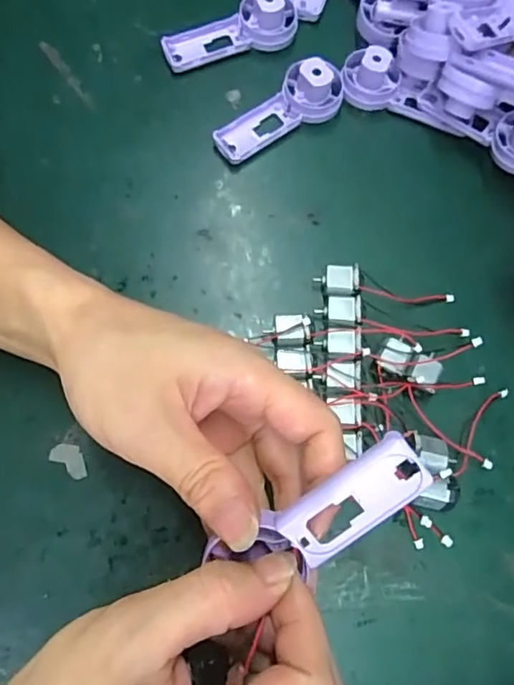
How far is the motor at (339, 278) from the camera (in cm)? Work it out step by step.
Opposite edges: (313, 279), (360, 281)
True size ≈ 2.8 cm
Size in the image = sqrt((360 - 313)^2 + (281 - 279)^2) = 47 px
Focal length ≈ 570 px
Distance = focal length * true size / size in the image = 570 * 2.8 / 47 = 34.0 cm
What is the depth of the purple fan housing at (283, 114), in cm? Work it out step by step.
Opposite edges: (213, 140), (341, 76)
True size ≈ 9.2 cm
Size in the image = sqrt((341 - 213)^2 + (140 - 76)^2) = 143 px
Distance = focal length * true size / size in the image = 570 * 9.2 / 143 = 36.7 cm
